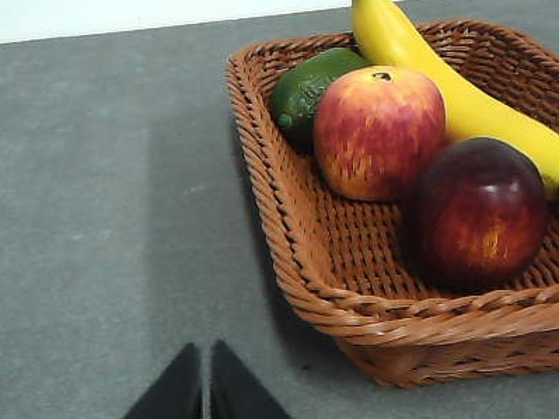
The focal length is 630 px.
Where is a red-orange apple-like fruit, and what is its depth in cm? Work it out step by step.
Position in the image: (381, 112)
Opposite edges: (379, 66), (379, 199)
Span in the image = 199 - 66 = 133 px
True span: about 7.1 cm
Depth = focal length * true span / span in the image = 630 * 7.1 / 133 = 33.6 cm
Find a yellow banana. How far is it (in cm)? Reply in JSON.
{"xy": [387, 38], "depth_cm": 39.8}
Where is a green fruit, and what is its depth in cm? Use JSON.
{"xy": [297, 94], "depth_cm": 38.9}
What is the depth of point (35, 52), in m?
0.68
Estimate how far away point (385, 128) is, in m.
0.32
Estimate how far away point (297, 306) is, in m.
0.22
